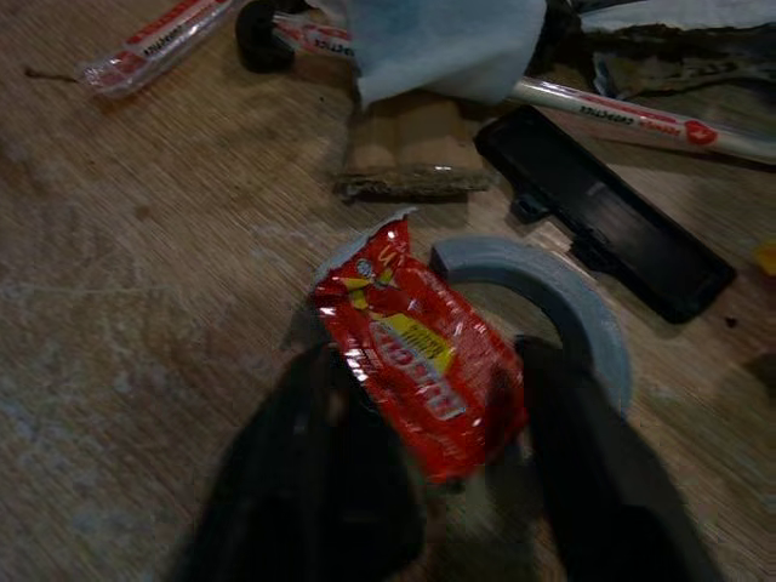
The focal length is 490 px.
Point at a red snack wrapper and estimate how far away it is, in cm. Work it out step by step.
Position in the image: (440, 375)
Opposite edges: (349, 247), (497, 450)
Apparent size = sqrt((497 - 349)^2 + (450 - 247)^2) = 251 px
Real size: about 5.6 cm
Depth = focal length * real size / apparent size = 490 * 5.6 / 251 = 10.9 cm
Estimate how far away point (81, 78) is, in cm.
16.6
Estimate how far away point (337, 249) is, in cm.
13.7
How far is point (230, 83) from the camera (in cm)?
16.3
